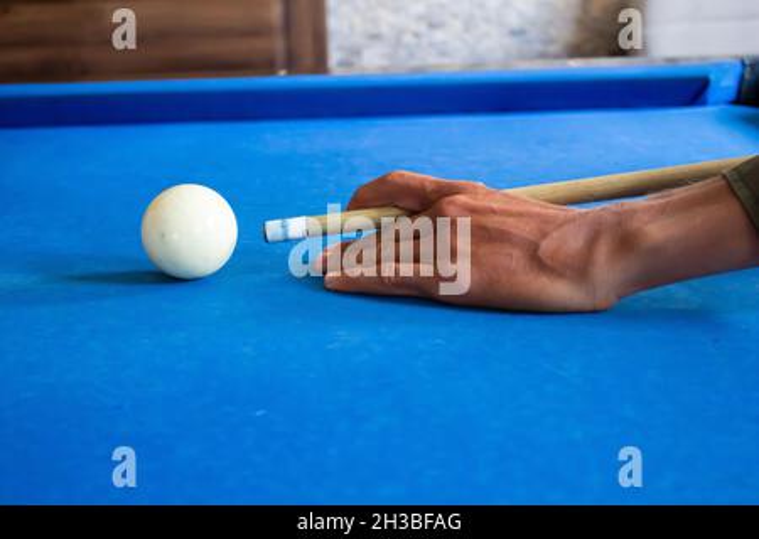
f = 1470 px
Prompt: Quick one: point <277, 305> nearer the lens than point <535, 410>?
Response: Nope

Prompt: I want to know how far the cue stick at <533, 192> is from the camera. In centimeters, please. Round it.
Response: 92 cm

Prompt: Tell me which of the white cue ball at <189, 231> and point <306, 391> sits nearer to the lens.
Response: Point <306, 391>

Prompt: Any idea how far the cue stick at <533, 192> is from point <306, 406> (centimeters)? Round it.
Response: 26 cm

